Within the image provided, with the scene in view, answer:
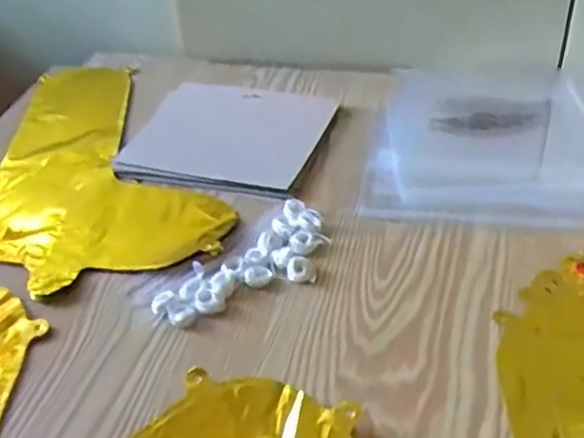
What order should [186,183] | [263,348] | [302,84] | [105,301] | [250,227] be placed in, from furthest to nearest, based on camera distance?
[302,84] > [186,183] > [250,227] > [105,301] > [263,348]

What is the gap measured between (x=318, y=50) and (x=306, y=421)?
65.6 centimetres

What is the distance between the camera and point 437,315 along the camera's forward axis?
48.1cm

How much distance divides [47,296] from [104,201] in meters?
0.137

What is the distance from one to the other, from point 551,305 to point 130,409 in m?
0.312

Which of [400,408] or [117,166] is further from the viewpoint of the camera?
[117,166]

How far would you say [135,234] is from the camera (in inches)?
23.06

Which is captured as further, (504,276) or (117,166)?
(117,166)

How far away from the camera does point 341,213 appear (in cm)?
57.9

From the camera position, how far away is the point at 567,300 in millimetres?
481

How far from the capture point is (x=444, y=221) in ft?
1.860

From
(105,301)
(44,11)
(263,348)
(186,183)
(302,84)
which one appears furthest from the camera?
(44,11)

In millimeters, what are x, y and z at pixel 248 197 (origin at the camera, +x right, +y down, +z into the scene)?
(-41, -20, 601)

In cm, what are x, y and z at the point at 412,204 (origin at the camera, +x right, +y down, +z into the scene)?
(11.0, -1.3, 58.6)

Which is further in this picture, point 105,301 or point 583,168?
point 583,168

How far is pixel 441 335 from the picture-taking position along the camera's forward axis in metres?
0.466

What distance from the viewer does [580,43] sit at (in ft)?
2.988

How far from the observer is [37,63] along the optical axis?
37.62 inches

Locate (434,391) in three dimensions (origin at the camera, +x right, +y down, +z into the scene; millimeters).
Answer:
(95, 115, 429)

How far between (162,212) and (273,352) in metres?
0.212

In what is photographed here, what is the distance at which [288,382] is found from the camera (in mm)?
436

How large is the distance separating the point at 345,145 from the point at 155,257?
0.785 ft

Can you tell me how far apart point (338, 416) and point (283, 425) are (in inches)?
1.38
